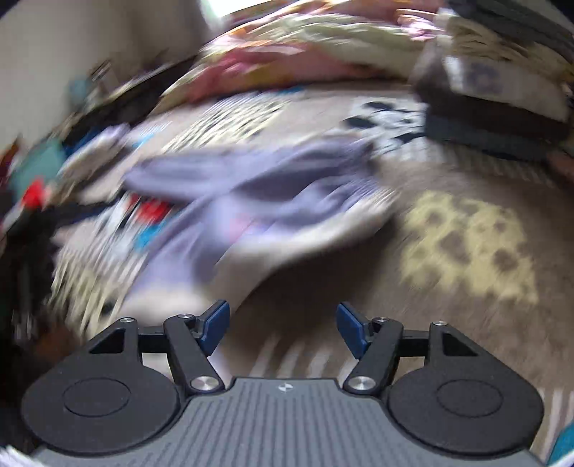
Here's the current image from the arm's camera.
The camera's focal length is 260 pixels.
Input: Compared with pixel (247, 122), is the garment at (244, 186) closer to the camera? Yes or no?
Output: Yes.
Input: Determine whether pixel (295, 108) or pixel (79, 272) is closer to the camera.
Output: Pixel (79, 272).
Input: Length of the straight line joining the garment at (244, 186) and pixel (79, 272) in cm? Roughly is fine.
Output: Approx. 31 cm.
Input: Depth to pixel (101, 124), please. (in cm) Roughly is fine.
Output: Approx. 122 cm.
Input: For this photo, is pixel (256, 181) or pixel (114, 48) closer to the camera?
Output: Pixel (256, 181).
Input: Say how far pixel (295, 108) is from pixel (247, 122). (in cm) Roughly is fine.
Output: Approx. 11 cm.
